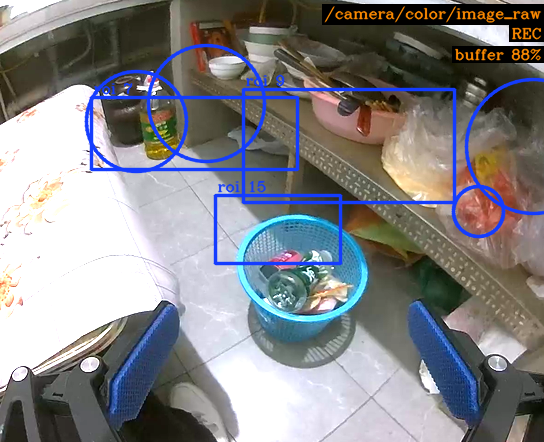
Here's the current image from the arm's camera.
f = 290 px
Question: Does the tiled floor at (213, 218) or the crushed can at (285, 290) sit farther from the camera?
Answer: The tiled floor.

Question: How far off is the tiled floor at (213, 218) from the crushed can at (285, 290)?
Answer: 0.523 m.

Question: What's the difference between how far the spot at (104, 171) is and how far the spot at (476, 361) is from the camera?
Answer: 0.263 m.

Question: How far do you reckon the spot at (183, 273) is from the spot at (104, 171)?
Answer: 0.487 m.

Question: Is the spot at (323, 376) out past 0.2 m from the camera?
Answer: Yes.

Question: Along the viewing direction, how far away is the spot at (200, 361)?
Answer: 0.594 m.

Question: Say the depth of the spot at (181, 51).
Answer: 0.910 m.

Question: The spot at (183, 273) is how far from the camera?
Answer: 0.763 m.

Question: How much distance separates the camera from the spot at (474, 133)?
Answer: 0.358 m.

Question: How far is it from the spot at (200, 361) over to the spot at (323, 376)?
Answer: 0.289 m.

